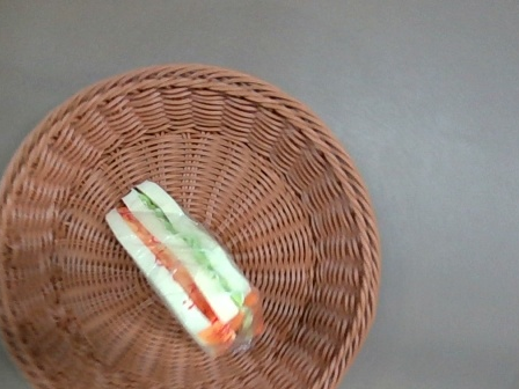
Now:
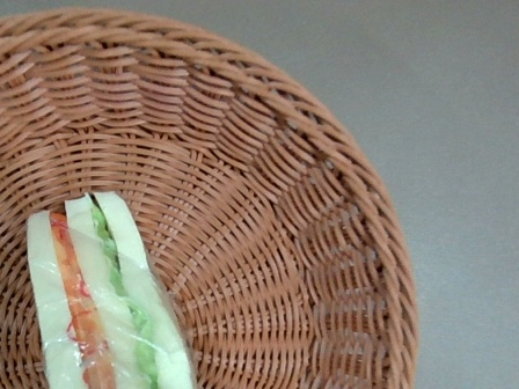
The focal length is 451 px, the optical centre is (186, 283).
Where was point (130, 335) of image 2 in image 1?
[188, 250]
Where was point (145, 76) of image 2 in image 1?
[135, 105]
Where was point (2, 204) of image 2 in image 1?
[86, 217]
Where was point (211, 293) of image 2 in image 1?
[231, 216]
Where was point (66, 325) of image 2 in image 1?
[154, 260]
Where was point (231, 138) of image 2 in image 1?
[201, 116]
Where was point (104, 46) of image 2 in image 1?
[106, 101]
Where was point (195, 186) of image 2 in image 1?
[193, 154]
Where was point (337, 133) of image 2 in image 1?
[261, 86]
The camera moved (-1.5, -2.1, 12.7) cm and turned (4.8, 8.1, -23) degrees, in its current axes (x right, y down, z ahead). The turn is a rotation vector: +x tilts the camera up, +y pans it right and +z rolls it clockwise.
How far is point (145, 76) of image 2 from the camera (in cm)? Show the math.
Match in image 1: (135, 105)
Lens distortion: small
Corrected for the turn = (135, 105) rotated by (-4.8, -8.1, 23) degrees = (139, 126)
Parallax in y = 126 - 76 = 50 px
Pixels from centre = 126 - 283 = -157 px
Depth = (focal length · move down - pixels from centre · move ahead) / parallax = (451 · (-2.1) - (-157) · 12.7) / 50 = (-947.1 - (-1993.9)) / 50 = 1046.8 / 50 = 20.9 cm
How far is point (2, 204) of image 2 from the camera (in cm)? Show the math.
Match in image 1: (86, 217)
Lens distortion: small
Corrected for the turn = (86, 217) rotated by (-4.8, -8.1, 23) degrees = (48, 205)
Parallax in x = 48 - 2 = 46 px
Pixels from centre = 48 - 186 = -138 px
Depth = (focal length · move right - pixels from centre · move ahead) / parallax = (451 · (-1.5) - (-138) · 12.7) / 46 = (-676.5 - (-1752.6)) / 46 = 1076.1 / 46 = 23.4 cm
